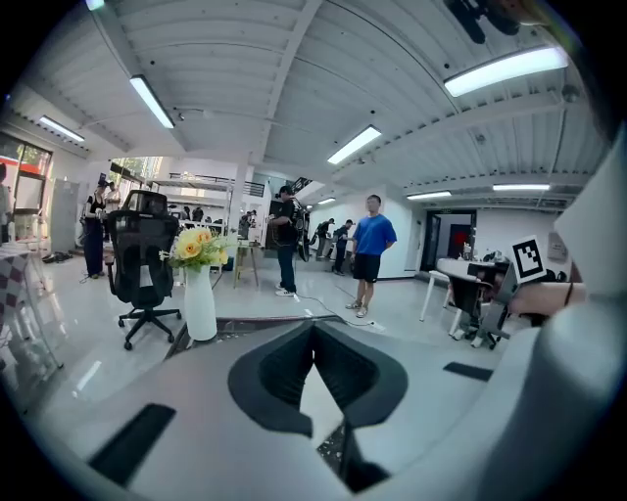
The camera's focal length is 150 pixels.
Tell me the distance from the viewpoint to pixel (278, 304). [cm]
It's roughly 201.7 cm from the lens.

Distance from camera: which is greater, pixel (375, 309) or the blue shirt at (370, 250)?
The more distant is pixel (375, 309).

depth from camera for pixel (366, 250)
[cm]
185.8 cm or so.

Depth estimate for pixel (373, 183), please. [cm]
398.0 cm or so.

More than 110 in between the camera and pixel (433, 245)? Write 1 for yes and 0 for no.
1

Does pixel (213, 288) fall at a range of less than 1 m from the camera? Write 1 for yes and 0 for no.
0

